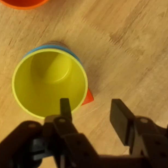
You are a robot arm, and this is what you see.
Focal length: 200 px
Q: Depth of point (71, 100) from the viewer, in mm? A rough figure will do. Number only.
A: 252
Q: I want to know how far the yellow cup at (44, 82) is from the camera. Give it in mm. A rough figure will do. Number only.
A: 298
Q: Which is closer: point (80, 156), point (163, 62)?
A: point (80, 156)
